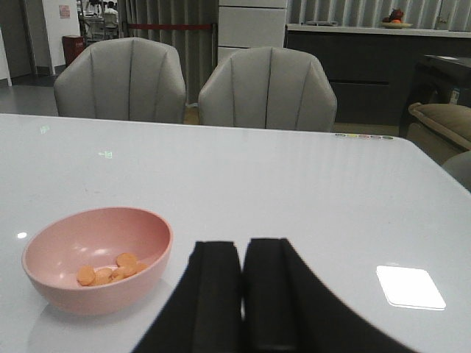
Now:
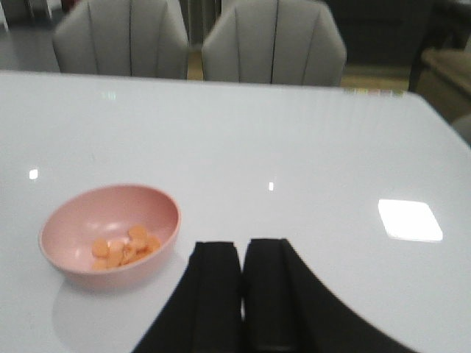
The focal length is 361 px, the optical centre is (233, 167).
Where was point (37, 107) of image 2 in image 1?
[32, 143]
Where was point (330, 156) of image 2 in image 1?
[325, 190]
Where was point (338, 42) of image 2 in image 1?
[329, 92]
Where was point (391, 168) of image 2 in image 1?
[387, 203]
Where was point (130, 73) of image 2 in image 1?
[128, 119]
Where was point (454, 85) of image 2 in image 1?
[442, 135]
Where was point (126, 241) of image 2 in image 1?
[114, 268]
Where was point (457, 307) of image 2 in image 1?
[465, 337]
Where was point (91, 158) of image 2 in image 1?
[83, 189]
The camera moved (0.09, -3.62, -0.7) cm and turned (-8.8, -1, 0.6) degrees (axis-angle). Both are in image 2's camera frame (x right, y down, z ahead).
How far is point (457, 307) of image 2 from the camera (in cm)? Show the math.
Same point in image 1: (465, 337)
Lens distortion: small
Without the rotation = (465, 337) rotated by (8.8, 1, -0.6) degrees = (462, 273)
Shift in y = 273 - 307 = -34 px
Pixels from centre = 273 - 167 = 106 px
Depth = (focal length * move down - pixels from centre * move ahead) / shift = (361 * (-3.62) - 106 * (-0.7)) / (-34) = (-1306.82 - (-74.2)) / (-34) = -1232.62 / (-34) = 36.3 cm
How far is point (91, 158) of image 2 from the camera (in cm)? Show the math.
Same point in image 1: (83, 189)
Lens distortion: small
Without the rotation = (83, 189) rotated by (8.8, 1, -0.6) degrees = (90, 135)
Shift in y = 135 - 158 = -23 px
Pixels from centre = 135 - 167 = -32 px
Depth = (focal length * move down - pixels from centre * move ahead) / shift = (361 * (-3.62) - (-32) * (-0.7)) / (-23) = (-1306.82 - 22.4) / (-23) = -1329.22 / (-23) = 57.8 cm
